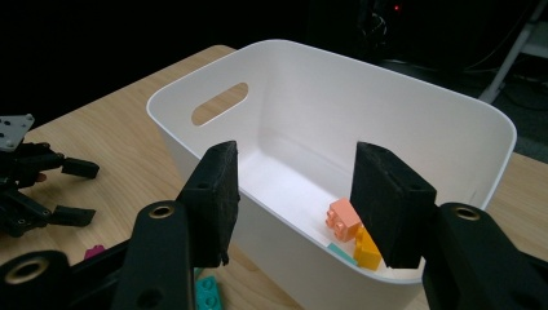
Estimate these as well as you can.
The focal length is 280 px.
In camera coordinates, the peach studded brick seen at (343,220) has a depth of 27.8 cm.
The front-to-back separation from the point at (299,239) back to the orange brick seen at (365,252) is 10.2 cm.
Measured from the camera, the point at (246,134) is 37.6 cm away.
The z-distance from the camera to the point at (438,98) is 23.6 cm.
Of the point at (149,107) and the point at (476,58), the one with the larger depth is the point at (476,58).
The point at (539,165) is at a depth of 35.6 cm.
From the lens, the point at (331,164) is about 36.5 cm away.
